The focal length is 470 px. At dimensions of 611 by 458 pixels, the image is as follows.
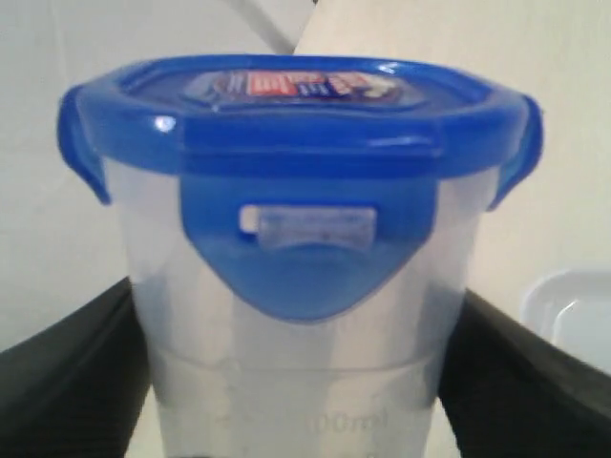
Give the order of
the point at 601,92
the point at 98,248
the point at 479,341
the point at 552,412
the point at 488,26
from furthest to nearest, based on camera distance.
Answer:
the point at 98,248
the point at 488,26
the point at 601,92
the point at 479,341
the point at 552,412

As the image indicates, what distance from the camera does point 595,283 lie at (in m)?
0.246

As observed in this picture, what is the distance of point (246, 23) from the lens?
72.1 cm

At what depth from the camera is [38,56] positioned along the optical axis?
0.508 m

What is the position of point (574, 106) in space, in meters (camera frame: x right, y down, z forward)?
(0.175, -0.066, 0.307)

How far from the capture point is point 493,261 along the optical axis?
293 mm

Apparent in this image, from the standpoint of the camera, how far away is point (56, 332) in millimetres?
80

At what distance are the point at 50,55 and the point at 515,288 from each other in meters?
0.513

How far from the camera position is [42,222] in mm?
486

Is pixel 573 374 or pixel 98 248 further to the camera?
pixel 98 248

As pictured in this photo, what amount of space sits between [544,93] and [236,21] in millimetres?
508

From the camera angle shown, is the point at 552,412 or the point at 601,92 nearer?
the point at 552,412

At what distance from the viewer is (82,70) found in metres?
0.538

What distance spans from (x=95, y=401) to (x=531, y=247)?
0.261m

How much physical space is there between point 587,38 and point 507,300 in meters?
0.193

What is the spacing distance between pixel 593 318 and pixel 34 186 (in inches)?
19.48

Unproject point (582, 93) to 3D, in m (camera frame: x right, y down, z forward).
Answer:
(0.180, -0.074, 0.307)

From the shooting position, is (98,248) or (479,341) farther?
(98,248)

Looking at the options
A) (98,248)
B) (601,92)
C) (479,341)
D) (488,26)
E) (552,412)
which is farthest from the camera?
(98,248)

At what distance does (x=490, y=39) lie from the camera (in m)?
0.400

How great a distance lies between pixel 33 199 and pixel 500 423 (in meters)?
0.507

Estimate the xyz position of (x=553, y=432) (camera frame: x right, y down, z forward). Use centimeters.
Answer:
(3.8, 3.4, 7.2)

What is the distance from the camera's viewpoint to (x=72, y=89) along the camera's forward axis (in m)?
0.517
